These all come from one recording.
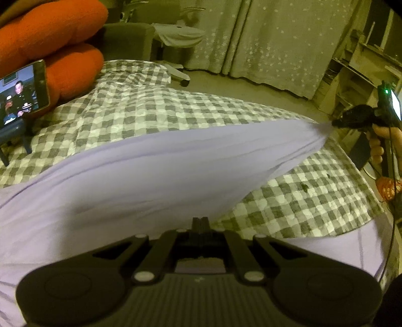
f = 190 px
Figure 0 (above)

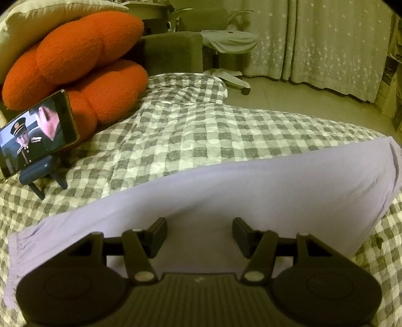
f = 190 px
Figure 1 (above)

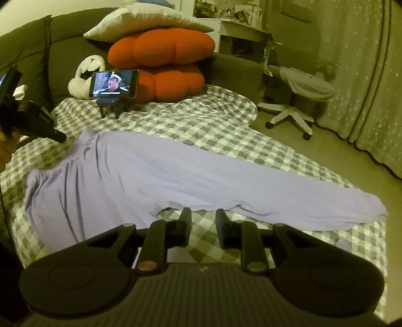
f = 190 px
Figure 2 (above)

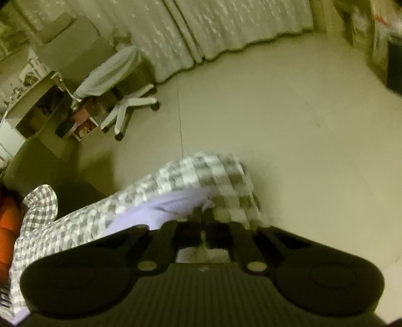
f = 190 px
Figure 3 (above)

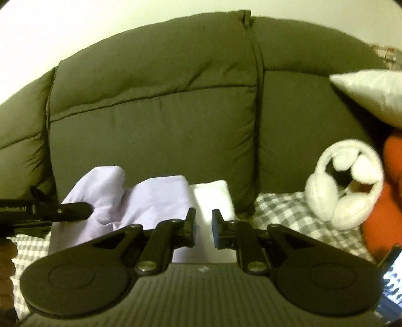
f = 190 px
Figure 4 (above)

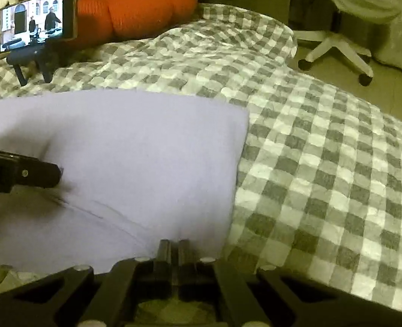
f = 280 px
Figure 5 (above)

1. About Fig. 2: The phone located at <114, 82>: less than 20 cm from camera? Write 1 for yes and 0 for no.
0
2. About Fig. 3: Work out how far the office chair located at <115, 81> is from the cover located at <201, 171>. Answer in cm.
102.3 cm
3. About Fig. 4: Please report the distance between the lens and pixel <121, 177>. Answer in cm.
Roughly 20.4 cm.
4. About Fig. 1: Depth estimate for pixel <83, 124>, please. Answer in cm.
About 26.5 cm from the camera.
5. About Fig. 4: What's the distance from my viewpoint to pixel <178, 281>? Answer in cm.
About 4.9 cm.
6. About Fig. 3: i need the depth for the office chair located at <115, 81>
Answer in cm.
Depth: 95.2 cm.
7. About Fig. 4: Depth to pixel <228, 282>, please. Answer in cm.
Roughly 4.8 cm from the viewpoint.
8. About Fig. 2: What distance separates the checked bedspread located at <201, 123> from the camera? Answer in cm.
It's roughly 42.8 cm from the lens.
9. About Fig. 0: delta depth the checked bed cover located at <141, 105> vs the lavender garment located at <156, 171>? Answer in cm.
Roughly 7.7 cm farther from the camera.
